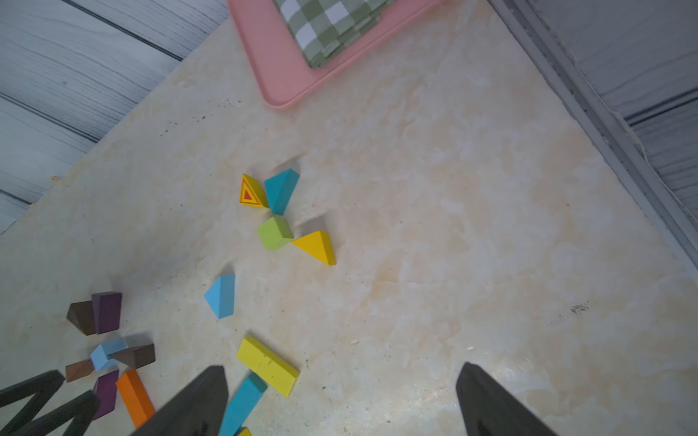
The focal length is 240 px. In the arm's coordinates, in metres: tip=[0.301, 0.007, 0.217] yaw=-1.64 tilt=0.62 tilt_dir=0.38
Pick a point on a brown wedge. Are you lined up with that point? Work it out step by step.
Brown wedge: at (133, 356)
Where the gripper would land if lowered vertically: (396, 292)
Offset right in the picture: about -0.384 m
Offset up in the picture: about -0.104 m
Picture right, in the arm's axes = (cos(yaw), sin(yaw)) = (cos(-1.64), sin(-1.64)) = (-0.069, -0.998)
Picture up, in the arm's axes = (-sin(yaw), cos(yaw)) = (0.998, -0.069)
Move = offset right * picture right + offset up * picture up = -0.384 * (-0.069, -0.998) + (-0.104) * (0.998, -0.069) = (-0.077, 0.390) m
Goal = tip + move = (0.301, 0.007) + (-0.077, 0.390) = (0.224, 0.397) m
Distance to move = sqrt((-0.077)^2 + 0.390^2) = 0.398 m
Lined up (within 0.02 m)? 0.398 >= 0.02, so no
